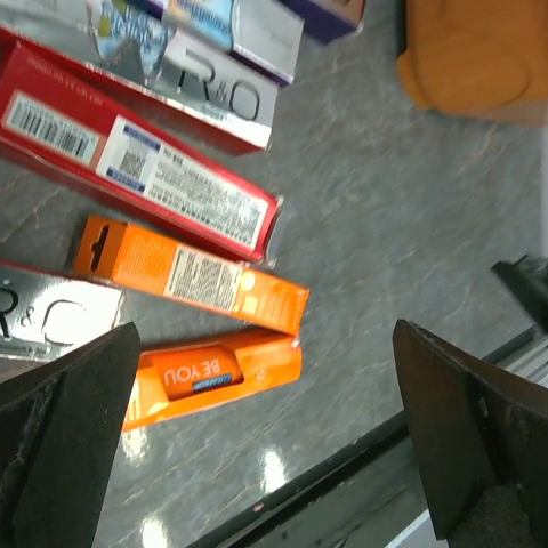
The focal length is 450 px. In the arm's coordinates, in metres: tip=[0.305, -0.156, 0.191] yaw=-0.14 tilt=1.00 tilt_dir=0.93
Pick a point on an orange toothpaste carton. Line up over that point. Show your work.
Orange toothpaste carton: at (122, 254)
Going straight down, the gripper lands at: (122, 298)
Error right in the picture: about 0.002 m
Error up in the picture: about 0.027 m
Picture right, in the arm's axes = (cos(yaw), sin(yaw)) = (cos(-0.14), sin(-0.14)) = (0.990, -0.140)
Picture up, in the arm's axes = (-sin(yaw), cos(yaw)) = (0.140, 0.990)
Move = error right * picture right + error up * picture up = 0.002 * (0.990, -0.140) + 0.027 * (0.140, 0.990) = (0.006, 0.026) m
New position = tip + move = (0.305, -0.156) + (0.006, 0.026) = (0.311, -0.130) m
Distance to move = sqrt(0.006^2 + 0.026^2) = 0.027 m
Lined up already (within 0.02 m)? 0.027 >= 0.02, so no
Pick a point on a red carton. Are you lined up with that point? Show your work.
Red carton: at (41, 119)
Going straight down, the gripper lands at: (122, 298)
Error right in the picture: about -0.042 m
Error up in the picture: about 0.097 m
Picture right, in the arm's axes = (cos(yaw), sin(yaw)) = (cos(-0.14), sin(-0.14)) = (0.990, -0.140)
Picture up, in the arm's axes = (-sin(yaw), cos(yaw)) = (0.140, 0.990)
Move = error right * picture right + error up * picture up = -0.042 * (0.990, -0.140) + 0.097 * (0.140, 0.990) = (-0.028, 0.102) m
New position = tip + move = (0.305, -0.156) + (-0.028, 0.102) = (0.277, -0.054) m
Distance to move = sqrt((-0.028)^2 + 0.102^2) = 0.106 m
Lined up (within 0.02 m)? 0.106 >= 0.02, so no
